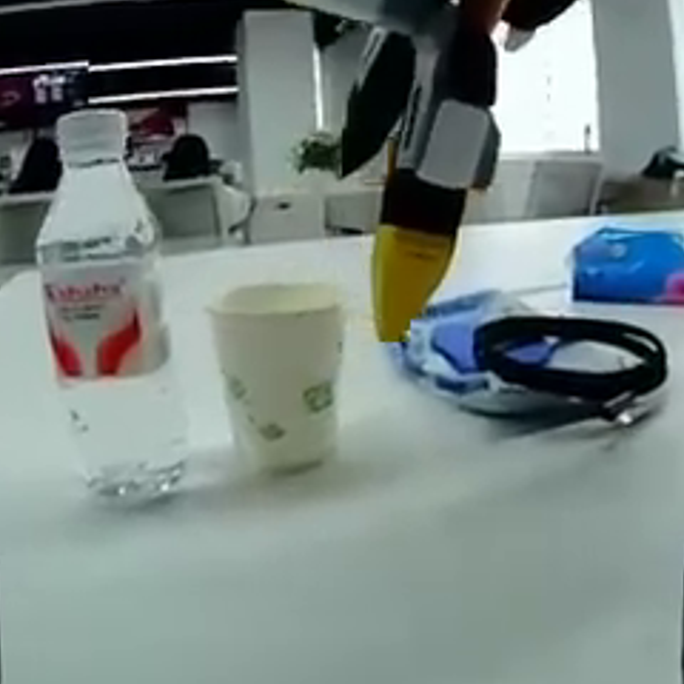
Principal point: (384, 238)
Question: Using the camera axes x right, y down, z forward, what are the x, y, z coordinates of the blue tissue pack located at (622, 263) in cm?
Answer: (26.7, -0.1, 57.7)

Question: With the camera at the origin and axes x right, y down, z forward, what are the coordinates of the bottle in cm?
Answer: (-10.8, -0.9, 23.1)

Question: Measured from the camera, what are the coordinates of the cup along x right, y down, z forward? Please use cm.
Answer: (-3.6, 3.1, 26.7)

